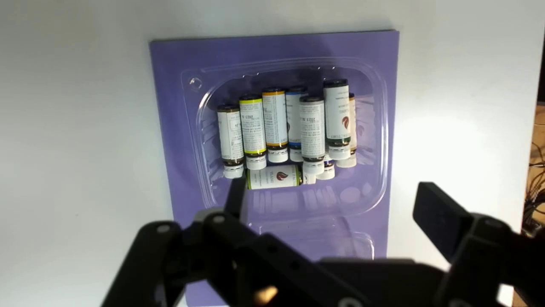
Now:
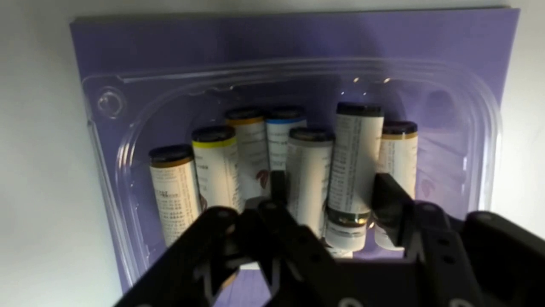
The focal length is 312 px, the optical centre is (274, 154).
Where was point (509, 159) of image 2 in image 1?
[403, 110]
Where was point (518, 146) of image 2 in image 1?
[407, 102]
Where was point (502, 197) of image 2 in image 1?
[402, 131]
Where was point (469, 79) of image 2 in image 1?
[379, 67]
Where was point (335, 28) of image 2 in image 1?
[309, 42]
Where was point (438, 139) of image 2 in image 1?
[366, 100]
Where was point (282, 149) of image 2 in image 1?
[285, 105]
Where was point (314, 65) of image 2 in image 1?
[298, 62]
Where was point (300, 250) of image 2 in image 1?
on the gripper
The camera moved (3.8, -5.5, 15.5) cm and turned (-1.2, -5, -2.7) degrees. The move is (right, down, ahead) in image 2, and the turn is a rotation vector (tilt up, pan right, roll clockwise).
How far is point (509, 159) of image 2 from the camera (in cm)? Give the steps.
Match in image 1: (403, 110)
Lens distortion: small
Corrected for the turn = (403, 110) rotated by (1.2, 5, 2.7) degrees = (439, 108)
Parallax in x = 439 - 509 = -70 px
Pixels from centre = 439 - 274 = 165 px
Depth = (focal length * move right - pixels from centre * move ahead) / parallax = (312 * 3.8 - 165 * 15.5) / (-70) = (1185.6 - 2557.5) / (-70) = -1371.9 / (-70) = 19.6 cm
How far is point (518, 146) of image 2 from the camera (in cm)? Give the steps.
Match in image 1: (407, 102)
Lens distortion: small
Corrected for the turn = (407, 102) rotated by (1.2, 5, 2.7) degrees = (444, 100)
Parallax in x = 444 - 518 = -74 px
Pixels from centre = 444 - 274 = 170 px
Depth = (focal length * move right - pixels from centre * move ahead) / parallax = (312 * 3.8 - 170 * 15.5) / (-74) = (1185.6 - 2635) / (-74) = -1449.4 / (-74) = 19.6 cm
